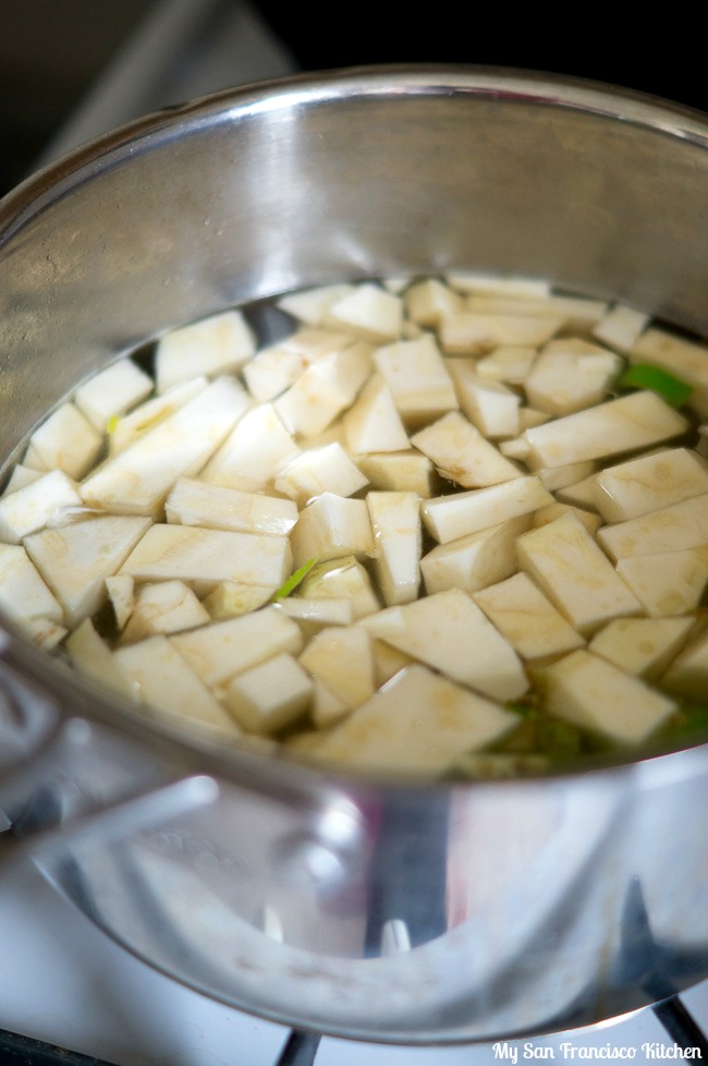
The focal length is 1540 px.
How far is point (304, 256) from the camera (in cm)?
48.1
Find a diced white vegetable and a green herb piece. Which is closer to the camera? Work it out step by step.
Diced white vegetable: at (415, 725), depth ≈ 34.0 cm
Green herb piece: at (656, 383), depth ≈ 44.8 cm
Comparison: 34.0 < 44.8
Closer: diced white vegetable
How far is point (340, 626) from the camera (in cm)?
38.1
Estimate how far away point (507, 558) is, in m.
0.399
